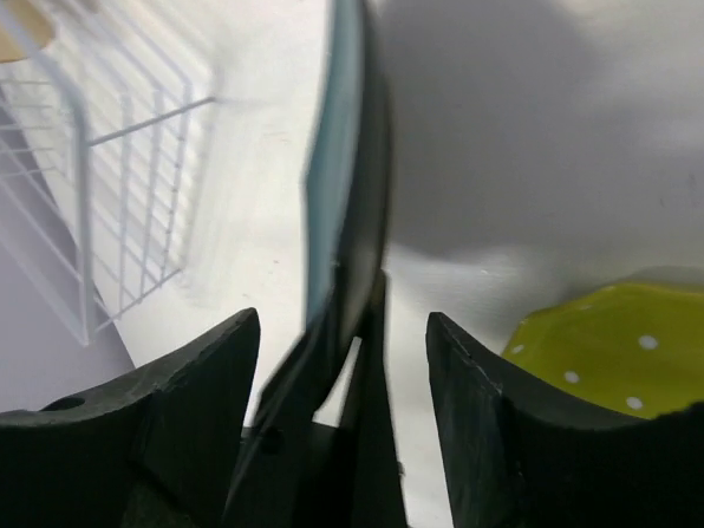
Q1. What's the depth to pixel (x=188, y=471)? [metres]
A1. Its depth is about 0.089 metres.

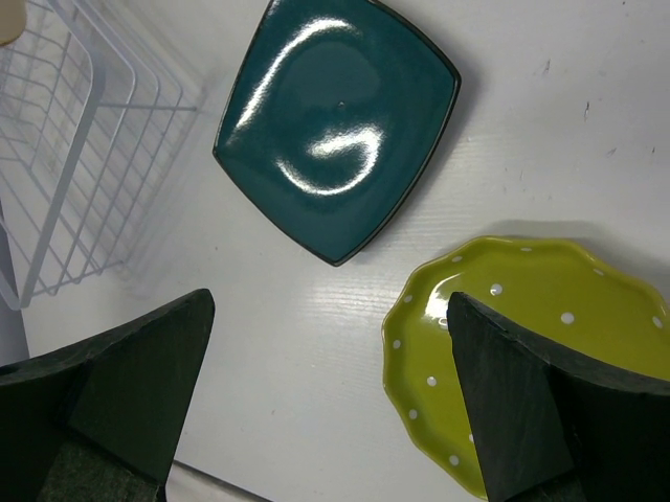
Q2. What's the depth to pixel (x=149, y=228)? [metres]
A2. Its depth is about 0.481 metres.

